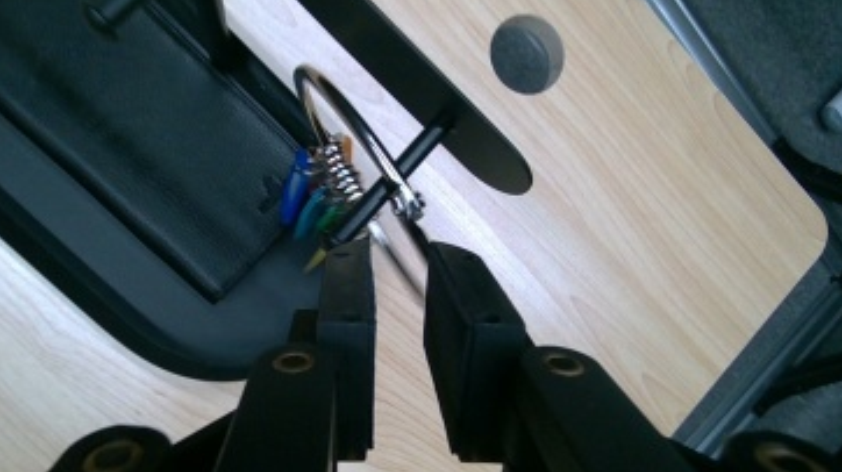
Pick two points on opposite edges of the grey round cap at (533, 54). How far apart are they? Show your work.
True span: about 4.8 cm
Edges: (491, 54), (564, 54)
Span in pixels = 564 - 491 = 73 px
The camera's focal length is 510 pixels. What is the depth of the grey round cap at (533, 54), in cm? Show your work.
Distance = focal length * true span / span in pixels = 510 * 4.8 / 73 = 33.5 cm
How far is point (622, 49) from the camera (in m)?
0.327
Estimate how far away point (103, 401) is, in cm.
28.4
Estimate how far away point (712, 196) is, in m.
0.342
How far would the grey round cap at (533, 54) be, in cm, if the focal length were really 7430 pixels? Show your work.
Distance = focal length * true span / span in pixels = 7430 * 4.8 / 73 = 488.5 cm
